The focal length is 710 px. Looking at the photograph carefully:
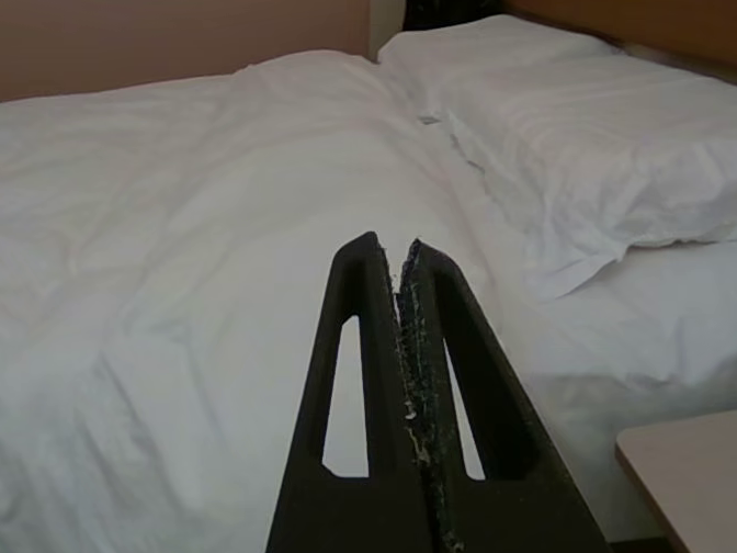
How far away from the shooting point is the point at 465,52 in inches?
63.65

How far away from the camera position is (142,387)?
2.082 feet

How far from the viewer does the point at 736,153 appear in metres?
0.793

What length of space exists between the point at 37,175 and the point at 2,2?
167.5 centimetres

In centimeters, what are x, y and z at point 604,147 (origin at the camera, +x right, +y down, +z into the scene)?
(26.9, -14.7, 82.2)

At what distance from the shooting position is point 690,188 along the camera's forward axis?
0.775 metres

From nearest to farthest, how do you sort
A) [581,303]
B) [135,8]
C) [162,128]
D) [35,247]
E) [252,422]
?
[252,422] → [581,303] → [35,247] → [162,128] → [135,8]

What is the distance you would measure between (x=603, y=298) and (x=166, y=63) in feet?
7.888

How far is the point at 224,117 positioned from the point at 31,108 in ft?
2.660

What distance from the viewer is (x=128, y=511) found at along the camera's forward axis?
0.605 m

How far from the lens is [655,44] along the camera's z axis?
130.0 cm

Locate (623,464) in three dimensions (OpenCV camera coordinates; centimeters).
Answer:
(22.6, 16.7, 63.1)

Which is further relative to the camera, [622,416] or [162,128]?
[162,128]

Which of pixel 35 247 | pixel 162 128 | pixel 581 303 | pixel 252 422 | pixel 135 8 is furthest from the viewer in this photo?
pixel 135 8

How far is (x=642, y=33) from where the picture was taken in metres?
1.336

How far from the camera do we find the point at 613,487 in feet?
2.330

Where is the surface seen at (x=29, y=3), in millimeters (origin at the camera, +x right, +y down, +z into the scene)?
(-1236, -991, 2560)

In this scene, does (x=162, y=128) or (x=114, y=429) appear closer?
(x=114, y=429)

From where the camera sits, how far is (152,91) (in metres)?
1.964

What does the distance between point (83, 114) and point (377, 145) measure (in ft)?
3.621

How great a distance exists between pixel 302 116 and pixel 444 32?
86.4 centimetres

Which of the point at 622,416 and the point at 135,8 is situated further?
the point at 135,8

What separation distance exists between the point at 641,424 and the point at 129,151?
1070 mm
